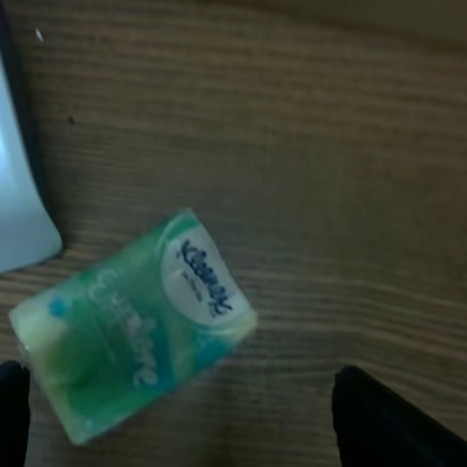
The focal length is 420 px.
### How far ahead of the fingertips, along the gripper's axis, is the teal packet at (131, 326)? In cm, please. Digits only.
4.5

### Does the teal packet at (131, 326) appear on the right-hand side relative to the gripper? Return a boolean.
false

